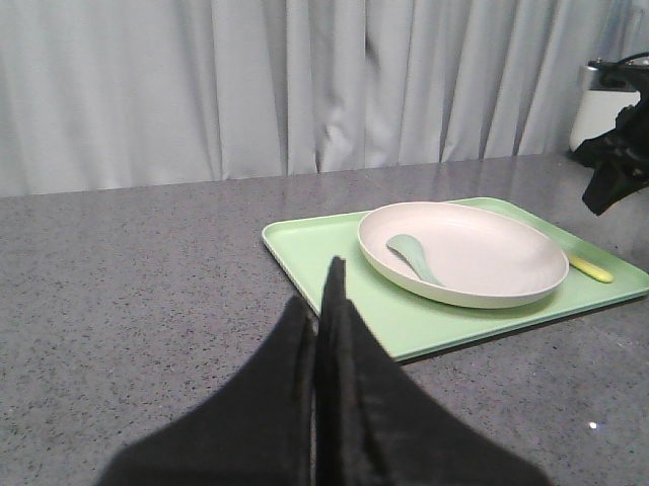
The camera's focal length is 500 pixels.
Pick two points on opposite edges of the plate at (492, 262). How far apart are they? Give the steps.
True span ≈ 21.3 cm
Edge pixels: (357, 235), (564, 275)
Span in pixels = sqrt((564 - 357)^2 + (275 - 235)^2) = 211 px
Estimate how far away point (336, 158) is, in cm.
85.4
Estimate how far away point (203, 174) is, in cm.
76.7
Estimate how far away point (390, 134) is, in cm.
87.8
